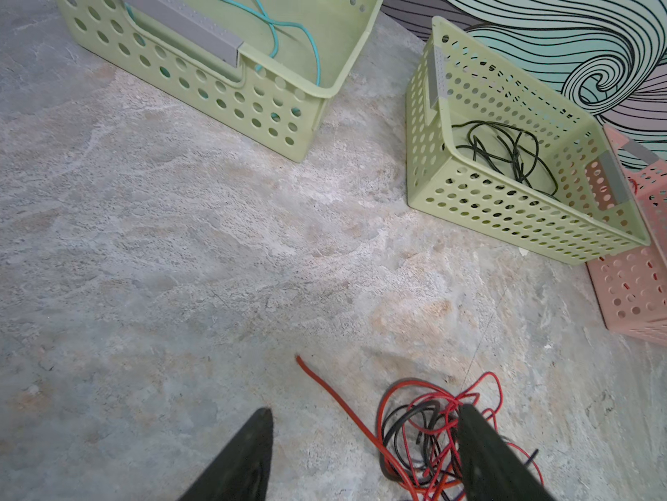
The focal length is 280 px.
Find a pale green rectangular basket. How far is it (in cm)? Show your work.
Pixel: (466, 84)
Opposite edges: (406, 105), (630, 187)
Apparent size = √((630 − 406)² + (187 − 105)²) = 239 px
Actual size ≈ 30.4 cm
Depth = focal length × actual size ÷ apparent size = 280 × 30.4 ÷ 239 = 35.6 cm
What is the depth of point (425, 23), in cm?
48.2
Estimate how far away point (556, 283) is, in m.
0.356
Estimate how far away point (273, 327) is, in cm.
20.3
